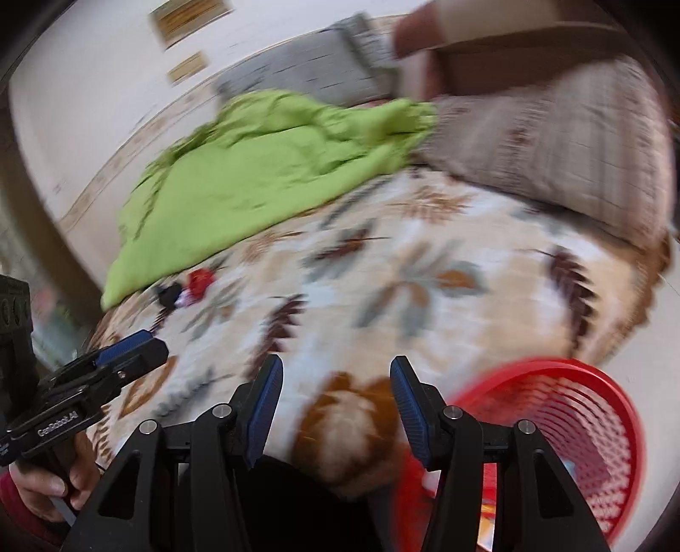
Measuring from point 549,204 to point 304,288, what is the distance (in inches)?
15.86

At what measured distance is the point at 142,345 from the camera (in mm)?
141

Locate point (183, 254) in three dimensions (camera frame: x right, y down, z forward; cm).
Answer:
(-43.8, -11.3, 65.8)

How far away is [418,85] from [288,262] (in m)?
0.736

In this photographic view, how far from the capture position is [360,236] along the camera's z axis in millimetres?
427

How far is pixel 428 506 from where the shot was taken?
0.131 meters

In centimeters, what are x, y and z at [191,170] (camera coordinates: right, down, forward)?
(-47.5, -40.8, 69.9)

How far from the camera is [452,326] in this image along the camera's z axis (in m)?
0.232

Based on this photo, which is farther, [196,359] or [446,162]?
[446,162]

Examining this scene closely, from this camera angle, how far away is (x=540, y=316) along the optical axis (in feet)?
0.638

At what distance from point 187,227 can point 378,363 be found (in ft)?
2.283

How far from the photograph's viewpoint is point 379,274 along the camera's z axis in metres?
0.324

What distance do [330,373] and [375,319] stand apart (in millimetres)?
74

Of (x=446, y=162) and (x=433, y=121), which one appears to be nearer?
(x=446, y=162)

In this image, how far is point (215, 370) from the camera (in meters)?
0.308

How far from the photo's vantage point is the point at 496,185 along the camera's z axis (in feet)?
1.182

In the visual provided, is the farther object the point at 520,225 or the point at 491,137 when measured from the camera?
the point at 491,137
